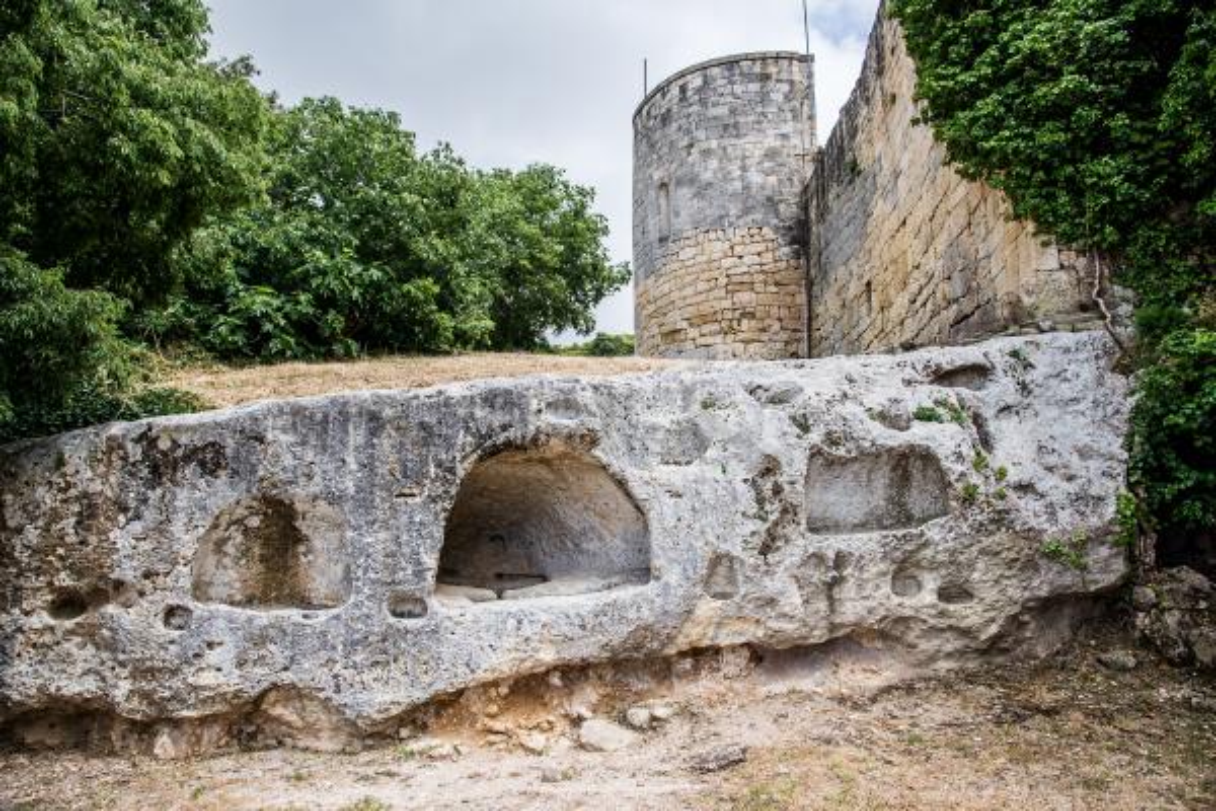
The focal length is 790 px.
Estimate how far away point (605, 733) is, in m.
4.473
